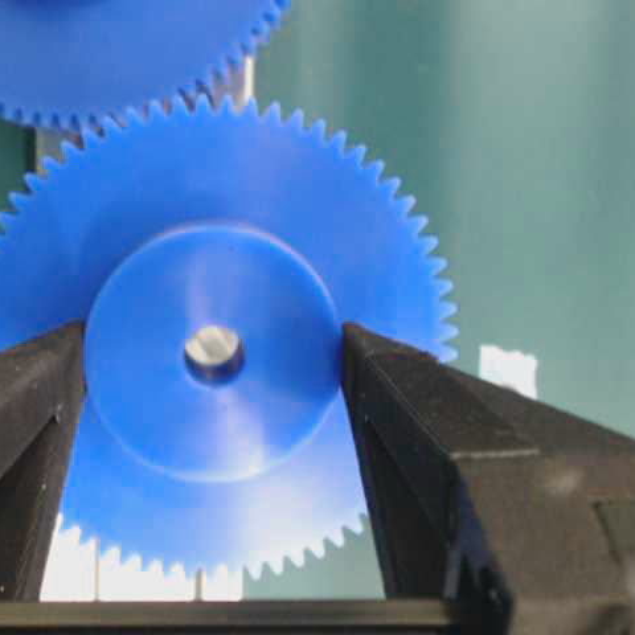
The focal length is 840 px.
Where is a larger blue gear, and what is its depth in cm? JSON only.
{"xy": [193, 261], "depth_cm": 15.4}
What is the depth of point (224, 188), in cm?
16.0
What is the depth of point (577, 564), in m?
0.071
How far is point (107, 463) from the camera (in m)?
0.164
